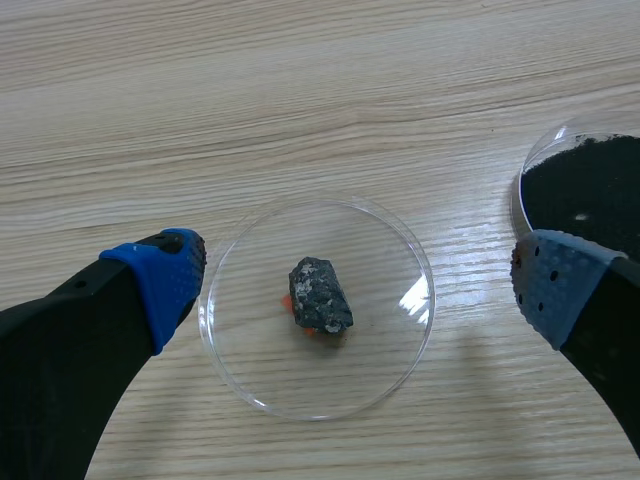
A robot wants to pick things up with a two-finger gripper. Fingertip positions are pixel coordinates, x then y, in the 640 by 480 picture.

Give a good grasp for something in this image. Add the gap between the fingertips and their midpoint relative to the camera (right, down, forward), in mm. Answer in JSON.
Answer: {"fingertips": [[267, 324], [369, 284]], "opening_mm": 42, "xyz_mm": [-2, 22, 153]}

